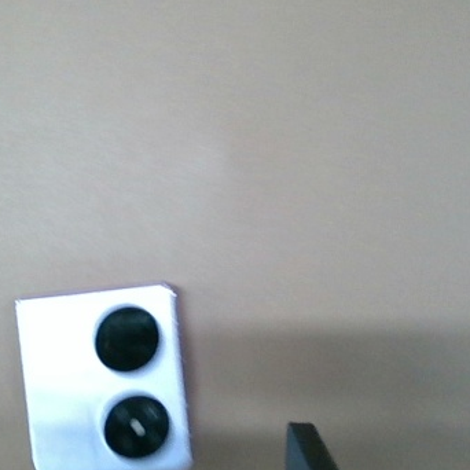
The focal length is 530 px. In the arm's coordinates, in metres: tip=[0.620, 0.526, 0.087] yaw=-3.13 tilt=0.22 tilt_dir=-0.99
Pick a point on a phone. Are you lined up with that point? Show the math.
Phone: at (105, 385)
Where the gripper would land: (165, 387)
Offset right in the picture ≈ -0.027 m
Offset up in the picture ≈ 0.000 m
Picture right, in the arm's axes = (cos(yaw), sin(yaw)) = (cos(-3.13), sin(-3.13)) = (-1.000, -0.012)
Picture up, in the arm's axes = (-sin(yaw), cos(yaw)) = (0.012, -1.000)
Move = offset right · picture right + offset up · picture up = -0.027 · (-1.000, -0.012) + 0.000 · (0.012, -1.000) = (0.027, 0.000) m
Target = tip + move = (0.620, 0.526) + (0.027, 0.000) = (0.647, 0.526) m
Length of the move = √(0.027² + 0.000²) = 0.027 m
Lined up (within 0.02 m)? 0.027 ≥ 0.02, so no
